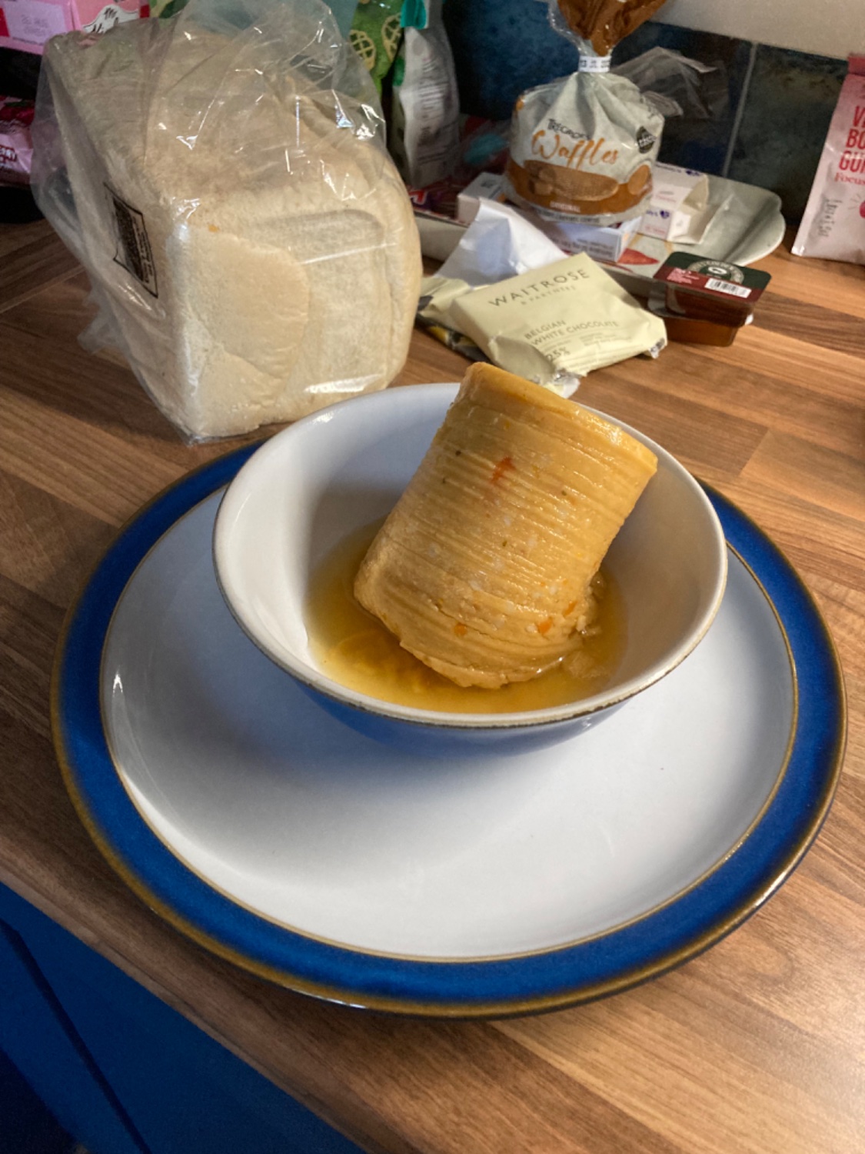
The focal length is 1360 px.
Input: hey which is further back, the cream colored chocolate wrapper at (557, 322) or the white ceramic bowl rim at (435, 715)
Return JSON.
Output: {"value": "cream colored chocolate wrapper"}
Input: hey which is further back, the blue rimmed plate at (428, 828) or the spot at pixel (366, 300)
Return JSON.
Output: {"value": "spot at pixel (366, 300)"}
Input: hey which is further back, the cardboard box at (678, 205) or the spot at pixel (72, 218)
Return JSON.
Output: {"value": "cardboard box at (678, 205)"}
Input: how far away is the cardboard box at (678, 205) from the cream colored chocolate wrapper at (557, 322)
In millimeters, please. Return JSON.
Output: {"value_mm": 156}
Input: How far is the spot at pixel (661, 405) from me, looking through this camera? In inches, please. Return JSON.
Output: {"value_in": 26.4}
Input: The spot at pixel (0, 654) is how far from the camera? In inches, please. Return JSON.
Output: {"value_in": 20.4}
